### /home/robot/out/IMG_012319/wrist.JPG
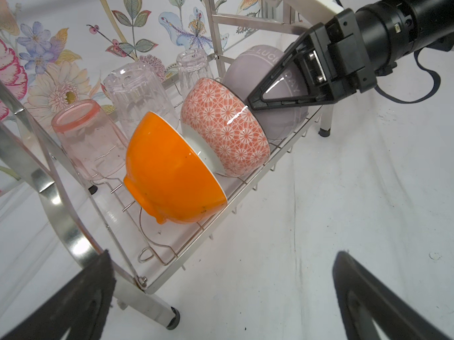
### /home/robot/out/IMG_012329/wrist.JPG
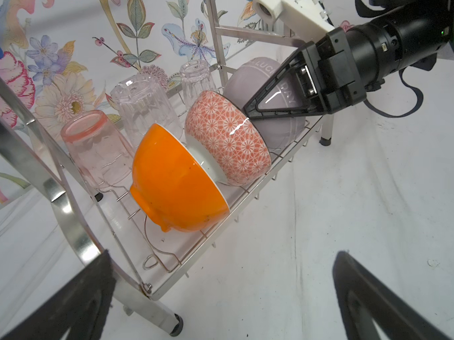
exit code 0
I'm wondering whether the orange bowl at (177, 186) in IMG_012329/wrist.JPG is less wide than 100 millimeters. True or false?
True
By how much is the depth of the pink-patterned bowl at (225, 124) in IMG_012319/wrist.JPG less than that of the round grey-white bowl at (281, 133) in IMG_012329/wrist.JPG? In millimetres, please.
48 millimeters
